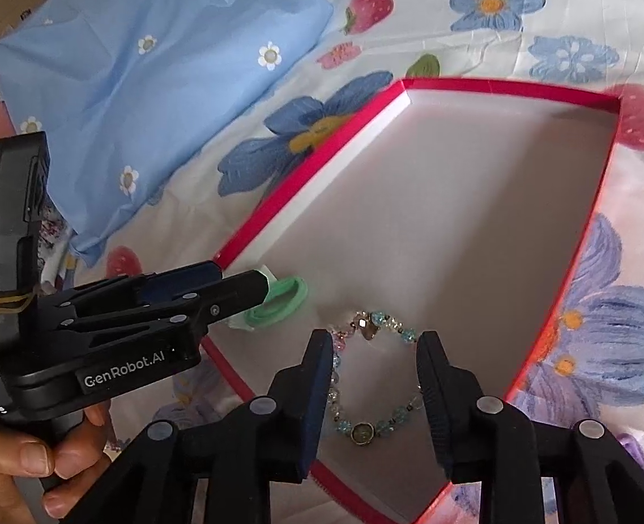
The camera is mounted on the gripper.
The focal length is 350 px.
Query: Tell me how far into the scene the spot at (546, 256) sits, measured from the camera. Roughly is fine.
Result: The distance from the camera to the spot at (546, 256) is 155 mm.
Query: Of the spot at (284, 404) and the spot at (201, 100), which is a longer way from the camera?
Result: Between the spot at (284, 404) and the spot at (201, 100), the one lying at greater depth is the spot at (201, 100).
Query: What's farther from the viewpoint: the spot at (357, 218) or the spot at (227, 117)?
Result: Of the spot at (357, 218) and the spot at (227, 117), the one with the larger depth is the spot at (227, 117).
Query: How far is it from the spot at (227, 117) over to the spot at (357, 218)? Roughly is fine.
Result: Measured point to point, the spot at (227, 117) and the spot at (357, 218) are 403 mm apart.
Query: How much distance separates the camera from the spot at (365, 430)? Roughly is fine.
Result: From the viewpoint of this photo, the spot at (365, 430) is 149 mm away.
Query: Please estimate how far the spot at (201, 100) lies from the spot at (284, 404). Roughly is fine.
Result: The 3D distance between the spot at (201, 100) and the spot at (284, 404) comes to 555 mm.
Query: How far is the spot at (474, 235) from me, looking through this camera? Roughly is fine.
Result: Seen from the camera, the spot at (474, 235) lies at a depth of 189 mm.
